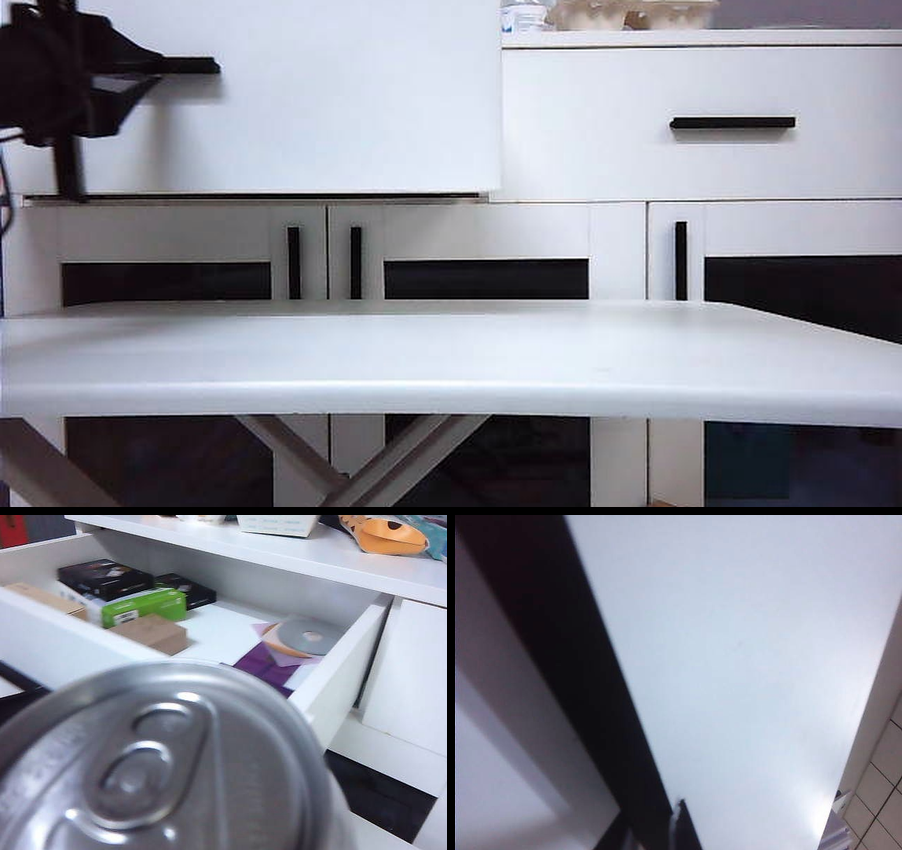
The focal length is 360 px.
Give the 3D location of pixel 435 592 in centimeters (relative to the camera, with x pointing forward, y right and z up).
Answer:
(38.3, 22.9, 9.8)

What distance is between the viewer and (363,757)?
0.540 m

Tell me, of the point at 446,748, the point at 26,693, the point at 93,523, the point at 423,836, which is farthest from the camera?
the point at 93,523

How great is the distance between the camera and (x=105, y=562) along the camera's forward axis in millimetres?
650

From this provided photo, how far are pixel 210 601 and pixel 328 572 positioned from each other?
0.278m

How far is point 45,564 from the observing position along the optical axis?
1.978 ft

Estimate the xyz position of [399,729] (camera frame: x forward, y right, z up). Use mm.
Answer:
(486, 239, -64)

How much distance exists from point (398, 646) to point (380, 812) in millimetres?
285

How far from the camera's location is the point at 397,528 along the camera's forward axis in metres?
0.464

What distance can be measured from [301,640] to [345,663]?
0.214 meters

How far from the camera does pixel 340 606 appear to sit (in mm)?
554

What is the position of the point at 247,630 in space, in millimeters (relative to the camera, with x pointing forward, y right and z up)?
(594, 41, 88)

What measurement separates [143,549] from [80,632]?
1.574 ft

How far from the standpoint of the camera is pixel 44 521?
124.1 cm

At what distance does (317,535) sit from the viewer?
56.9cm

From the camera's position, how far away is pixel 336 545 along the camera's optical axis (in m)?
0.514

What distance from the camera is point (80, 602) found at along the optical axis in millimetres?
568

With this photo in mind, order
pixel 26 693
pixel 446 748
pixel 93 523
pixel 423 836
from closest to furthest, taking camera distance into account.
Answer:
pixel 26 693
pixel 446 748
pixel 423 836
pixel 93 523

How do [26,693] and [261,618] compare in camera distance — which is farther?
[261,618]

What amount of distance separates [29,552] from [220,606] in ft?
1.071

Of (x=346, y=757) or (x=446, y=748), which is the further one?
(x=346, y=757)

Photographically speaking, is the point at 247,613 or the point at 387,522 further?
the point at 247,613

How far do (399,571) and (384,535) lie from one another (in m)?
0.077
